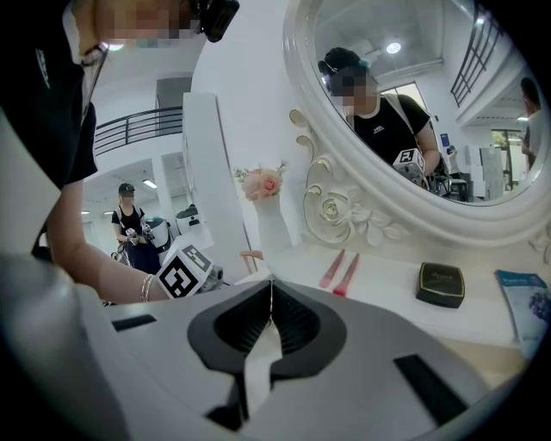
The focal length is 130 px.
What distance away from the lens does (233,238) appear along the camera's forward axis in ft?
2.999

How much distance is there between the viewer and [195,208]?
1910 millimetres

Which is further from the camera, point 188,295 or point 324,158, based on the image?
point 324,158

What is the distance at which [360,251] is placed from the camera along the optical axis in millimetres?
225

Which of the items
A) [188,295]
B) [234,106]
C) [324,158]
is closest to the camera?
[188,295]

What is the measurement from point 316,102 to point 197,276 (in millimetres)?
350

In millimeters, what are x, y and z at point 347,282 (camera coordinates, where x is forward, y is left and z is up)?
(170, -113, -98)

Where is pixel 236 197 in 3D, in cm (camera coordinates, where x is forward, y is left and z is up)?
(91.5, 27.0, 15.2)

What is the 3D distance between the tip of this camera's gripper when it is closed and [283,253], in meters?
0.221

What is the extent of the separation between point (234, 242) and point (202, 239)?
0.324m

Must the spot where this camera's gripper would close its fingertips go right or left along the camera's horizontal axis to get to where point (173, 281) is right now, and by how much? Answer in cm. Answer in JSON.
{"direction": "left", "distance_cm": 13.6}

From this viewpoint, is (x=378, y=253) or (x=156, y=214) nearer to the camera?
(x=378, y=253)

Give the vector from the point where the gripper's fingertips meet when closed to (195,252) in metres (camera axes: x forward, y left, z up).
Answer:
(0.093, 0.126, -0.006)

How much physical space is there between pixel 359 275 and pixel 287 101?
421 mm

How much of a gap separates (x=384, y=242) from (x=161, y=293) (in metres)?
0.375

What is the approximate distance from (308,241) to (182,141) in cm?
348.1

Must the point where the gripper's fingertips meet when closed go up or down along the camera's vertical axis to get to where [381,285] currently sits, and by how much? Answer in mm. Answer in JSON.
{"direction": "down", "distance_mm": 44}

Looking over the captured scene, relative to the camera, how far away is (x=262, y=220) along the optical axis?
347 mm

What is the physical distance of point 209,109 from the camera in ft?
2.463

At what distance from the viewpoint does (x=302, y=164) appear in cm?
30.5

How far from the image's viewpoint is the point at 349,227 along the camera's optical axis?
23.1 centimetres

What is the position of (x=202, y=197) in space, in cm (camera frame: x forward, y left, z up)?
(78.6, 46.5, 13.8)

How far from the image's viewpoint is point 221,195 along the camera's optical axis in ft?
2.806

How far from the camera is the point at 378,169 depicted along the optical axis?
15.4 cm

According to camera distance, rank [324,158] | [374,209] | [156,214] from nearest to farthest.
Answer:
[374,209] → [324,158] → [156,214]

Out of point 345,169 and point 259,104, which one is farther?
point 259,104
